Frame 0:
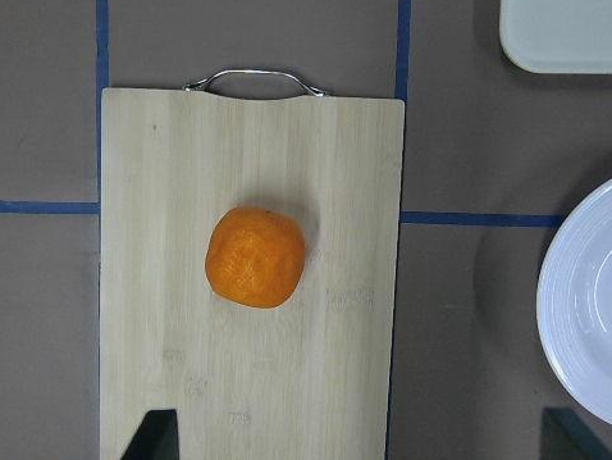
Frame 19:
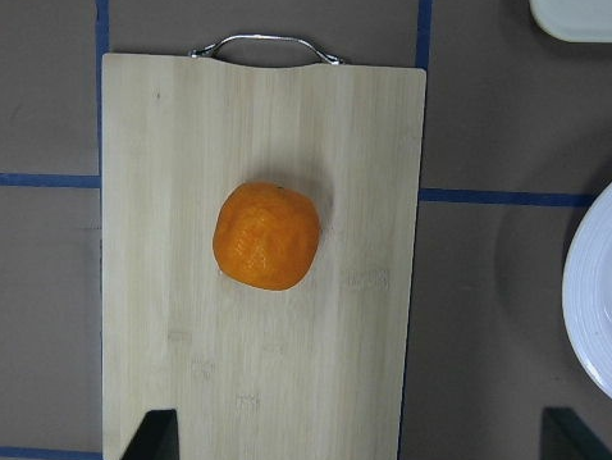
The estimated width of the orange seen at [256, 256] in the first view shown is 7.0 cm.
